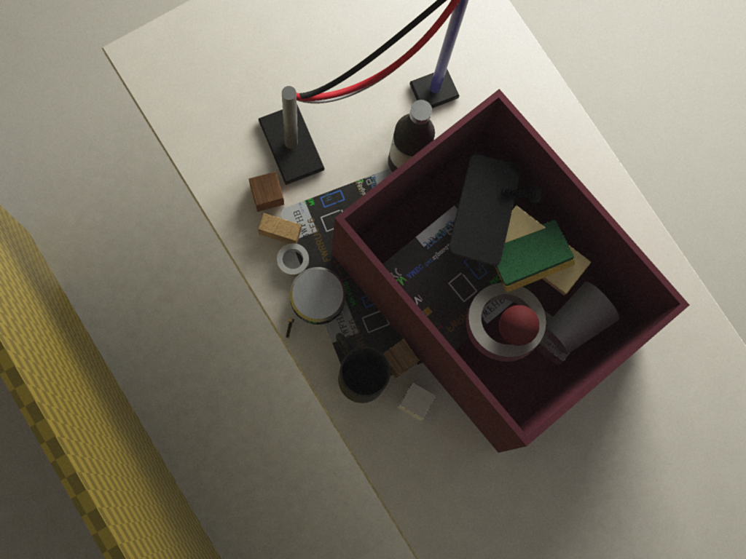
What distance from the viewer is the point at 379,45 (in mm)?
1764

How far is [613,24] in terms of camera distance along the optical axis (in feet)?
8.141

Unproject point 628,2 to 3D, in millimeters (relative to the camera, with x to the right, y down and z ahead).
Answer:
(588, -639, 2494)

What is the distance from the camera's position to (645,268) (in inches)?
58.99

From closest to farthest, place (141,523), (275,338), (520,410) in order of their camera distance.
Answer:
(141,523), (520,410), (275,338)

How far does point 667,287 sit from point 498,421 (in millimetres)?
296

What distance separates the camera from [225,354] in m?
2.281

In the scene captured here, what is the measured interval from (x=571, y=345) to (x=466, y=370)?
0.724 ft

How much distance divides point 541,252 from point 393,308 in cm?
22.7

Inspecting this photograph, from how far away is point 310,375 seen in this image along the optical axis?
165.2 centimetres

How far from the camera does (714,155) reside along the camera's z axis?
2433 millimetres

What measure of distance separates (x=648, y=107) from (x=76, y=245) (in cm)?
130.3

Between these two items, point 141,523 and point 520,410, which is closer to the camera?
point 141,523

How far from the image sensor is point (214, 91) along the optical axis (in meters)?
1.732

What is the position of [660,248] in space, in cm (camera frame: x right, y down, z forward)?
(45.8, -4.9, 172.4)

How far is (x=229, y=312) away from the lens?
2.299 m

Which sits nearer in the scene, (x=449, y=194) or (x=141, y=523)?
(x=141, y=523)
